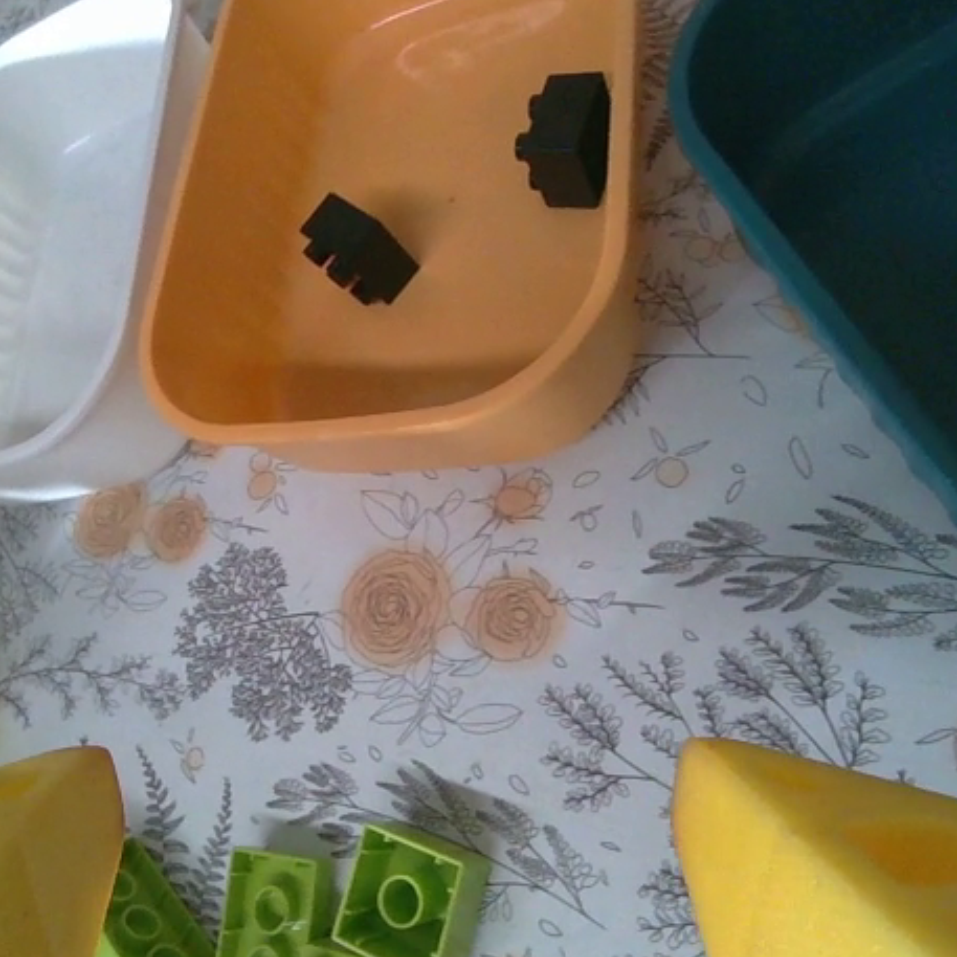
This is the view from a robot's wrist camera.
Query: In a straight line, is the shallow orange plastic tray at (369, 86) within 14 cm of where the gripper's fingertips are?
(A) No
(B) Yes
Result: A
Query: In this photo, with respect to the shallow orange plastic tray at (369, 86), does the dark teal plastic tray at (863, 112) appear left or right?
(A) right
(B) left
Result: A
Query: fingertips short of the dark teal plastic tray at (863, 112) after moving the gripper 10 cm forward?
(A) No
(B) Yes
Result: B
